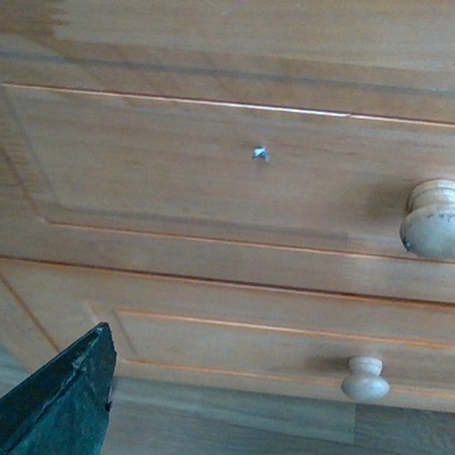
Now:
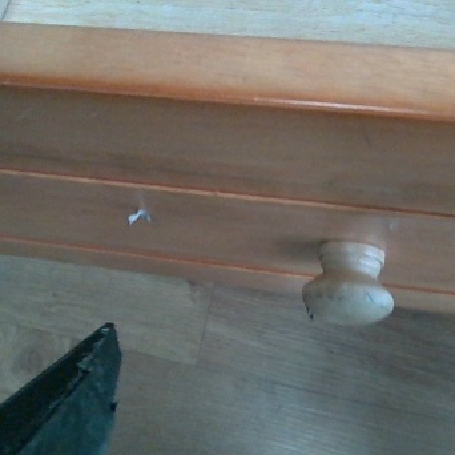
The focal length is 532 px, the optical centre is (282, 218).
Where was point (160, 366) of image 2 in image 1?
out of view
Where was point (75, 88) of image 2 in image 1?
moved
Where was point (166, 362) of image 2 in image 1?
out of view
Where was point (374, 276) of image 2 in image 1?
moved
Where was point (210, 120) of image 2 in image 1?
moved
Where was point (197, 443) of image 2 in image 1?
out of view
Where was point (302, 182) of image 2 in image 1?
moved
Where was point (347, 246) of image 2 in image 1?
moved
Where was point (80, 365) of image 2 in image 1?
on the gripper
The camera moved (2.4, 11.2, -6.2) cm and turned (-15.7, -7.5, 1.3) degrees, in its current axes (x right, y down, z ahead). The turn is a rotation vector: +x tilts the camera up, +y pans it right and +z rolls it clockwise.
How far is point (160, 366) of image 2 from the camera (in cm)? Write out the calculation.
Same point in image 1: out of view, so can't triangulate
Estimated depth ≈ 47.4 cm
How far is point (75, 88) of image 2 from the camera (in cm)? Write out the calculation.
Same point in image 1: it moved, so can't triangulate
Estimated depth ≈ 9.2 cm
